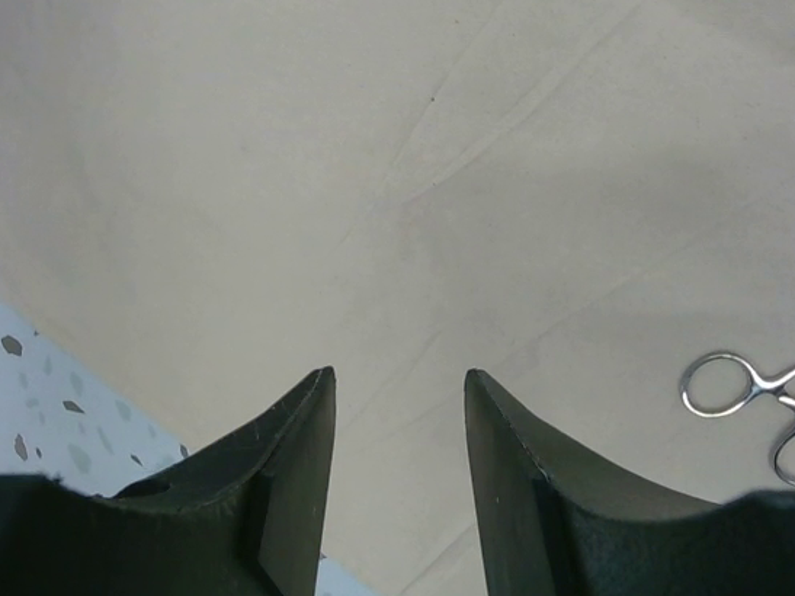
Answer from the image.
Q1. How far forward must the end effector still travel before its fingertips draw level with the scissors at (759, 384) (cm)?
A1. The scissors at (759, 384): 3.6 cm.

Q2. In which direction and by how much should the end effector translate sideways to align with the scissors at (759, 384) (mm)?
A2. Roughly 137 mm to the right for the scissors at (759, 384).

